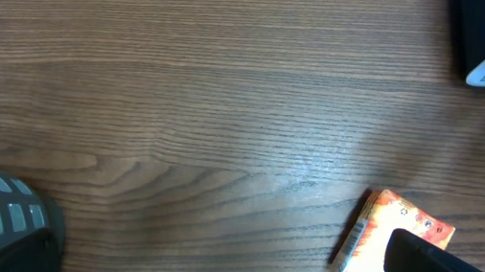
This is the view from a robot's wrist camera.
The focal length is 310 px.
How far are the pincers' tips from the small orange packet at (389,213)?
17 cm
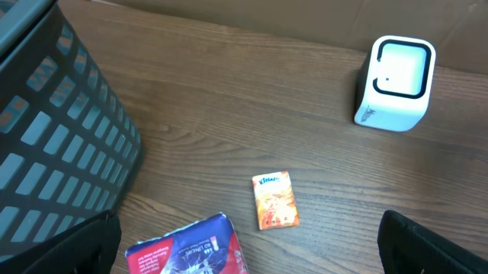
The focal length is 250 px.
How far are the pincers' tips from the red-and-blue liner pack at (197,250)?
23 cm
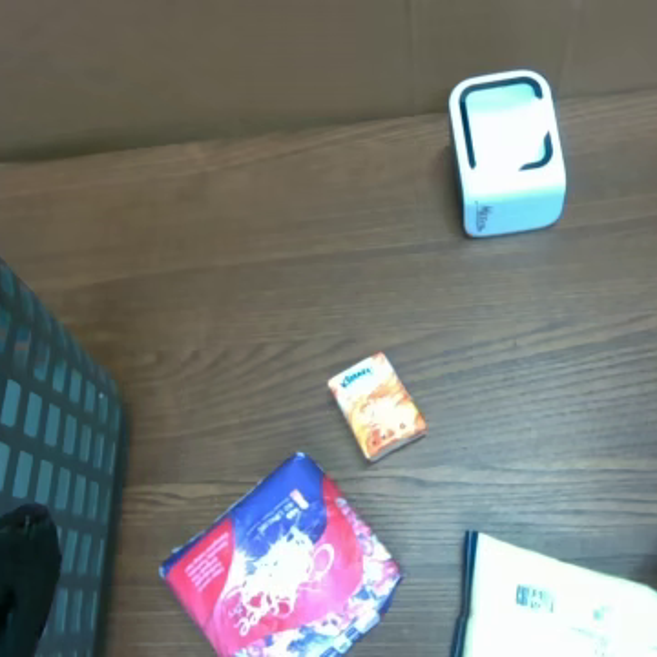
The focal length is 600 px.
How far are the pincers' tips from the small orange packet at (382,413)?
38 cm
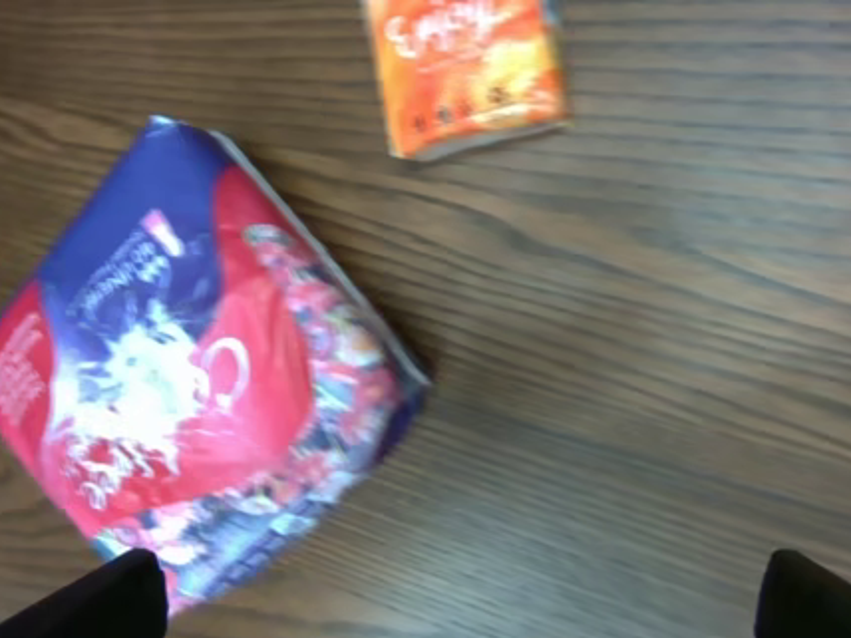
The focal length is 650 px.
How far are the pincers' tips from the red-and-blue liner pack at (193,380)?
13 cm
